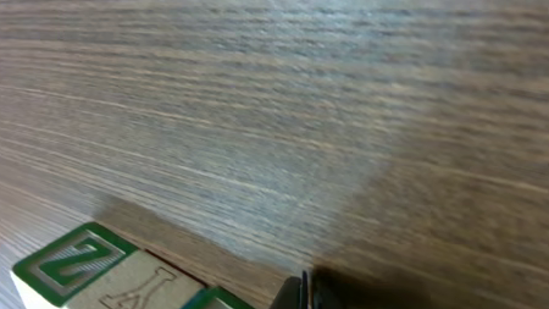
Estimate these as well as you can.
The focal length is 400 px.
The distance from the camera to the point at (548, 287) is 0.062 metres.
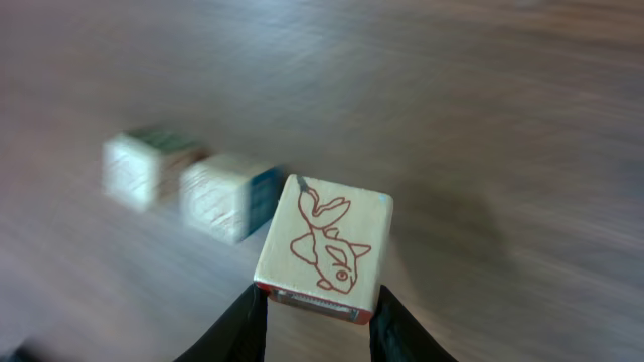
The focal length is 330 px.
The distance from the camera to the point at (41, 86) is 0.229 metres.
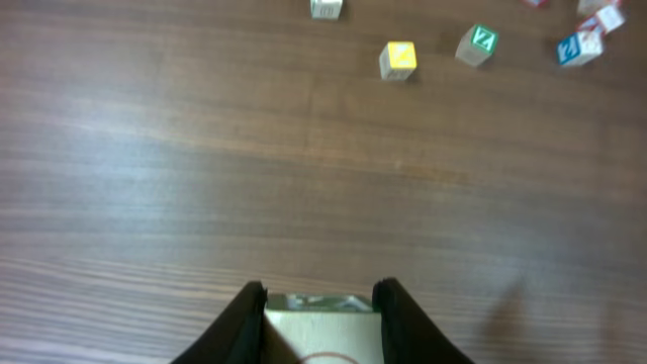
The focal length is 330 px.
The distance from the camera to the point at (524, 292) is 0.369 metres.
